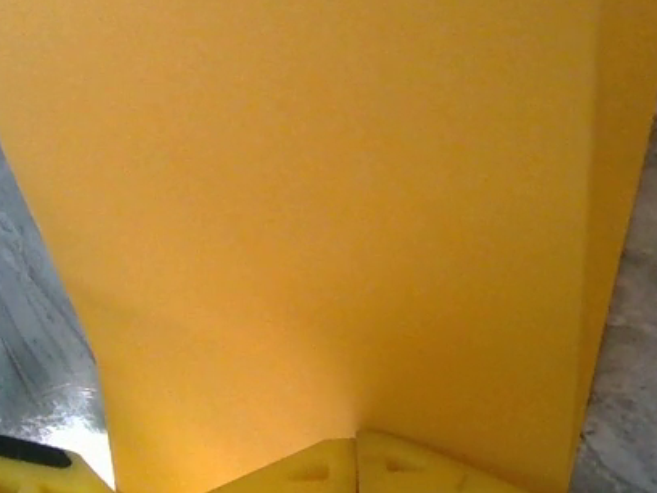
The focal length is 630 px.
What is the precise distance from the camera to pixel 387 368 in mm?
85

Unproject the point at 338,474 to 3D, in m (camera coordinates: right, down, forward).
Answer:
(0.001, 0.028, 0.079)

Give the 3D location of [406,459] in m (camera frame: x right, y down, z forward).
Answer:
(0.010, 0.028, 0.083)

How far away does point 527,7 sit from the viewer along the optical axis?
2.34 inches

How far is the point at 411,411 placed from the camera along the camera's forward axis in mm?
85

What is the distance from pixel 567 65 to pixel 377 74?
22mm

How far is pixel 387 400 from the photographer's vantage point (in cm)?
8.7

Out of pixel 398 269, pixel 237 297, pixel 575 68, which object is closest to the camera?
pixel 575 68

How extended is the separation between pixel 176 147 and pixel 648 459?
0.08 m

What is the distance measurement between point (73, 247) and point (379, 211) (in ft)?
0.26

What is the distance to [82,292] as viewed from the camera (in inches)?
5.33

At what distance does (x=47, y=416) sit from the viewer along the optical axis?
0.572ft

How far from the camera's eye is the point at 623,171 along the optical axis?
0.197ft

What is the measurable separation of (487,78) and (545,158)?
0.01m

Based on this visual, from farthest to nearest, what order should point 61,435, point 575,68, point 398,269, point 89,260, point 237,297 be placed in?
point 61,435
point 89,260
point 237,297
point 398,269
point 575,68

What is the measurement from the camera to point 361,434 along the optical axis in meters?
0.09

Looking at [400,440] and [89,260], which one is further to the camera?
[89,260]

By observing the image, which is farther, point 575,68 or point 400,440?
point 400,440

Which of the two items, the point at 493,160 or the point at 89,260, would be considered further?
the point at 89,260

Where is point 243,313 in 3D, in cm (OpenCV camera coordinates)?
(-1.3, 1.1, 10.2)

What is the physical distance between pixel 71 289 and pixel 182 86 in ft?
0.21

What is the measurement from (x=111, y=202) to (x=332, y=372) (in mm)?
53

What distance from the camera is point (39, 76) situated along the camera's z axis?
11.9cm
